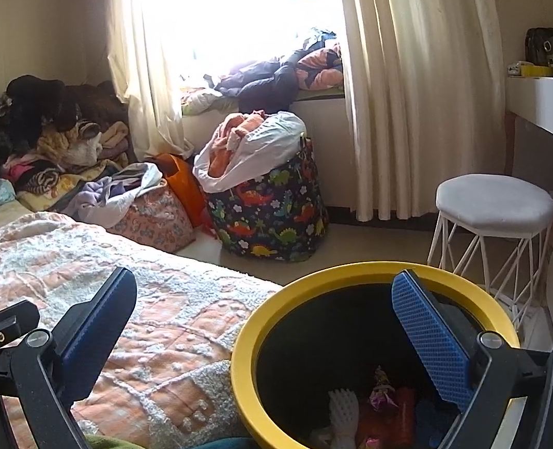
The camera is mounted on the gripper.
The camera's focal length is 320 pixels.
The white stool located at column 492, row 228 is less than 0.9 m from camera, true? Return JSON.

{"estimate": true}

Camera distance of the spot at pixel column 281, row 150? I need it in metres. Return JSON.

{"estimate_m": 1.17}

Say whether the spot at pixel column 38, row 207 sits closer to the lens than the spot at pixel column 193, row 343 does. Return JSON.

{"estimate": false}

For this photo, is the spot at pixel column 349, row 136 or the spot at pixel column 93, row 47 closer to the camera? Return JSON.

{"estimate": "spot at pixel column 349, row 136"}

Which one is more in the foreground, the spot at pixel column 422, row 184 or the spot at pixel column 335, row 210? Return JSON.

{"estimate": "spot at pixel column 422, row 184"}

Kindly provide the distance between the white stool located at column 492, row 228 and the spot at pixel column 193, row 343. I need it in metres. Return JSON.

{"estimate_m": 0.62}

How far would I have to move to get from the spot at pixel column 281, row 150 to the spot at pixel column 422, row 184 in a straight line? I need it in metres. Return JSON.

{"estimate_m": 0.61}

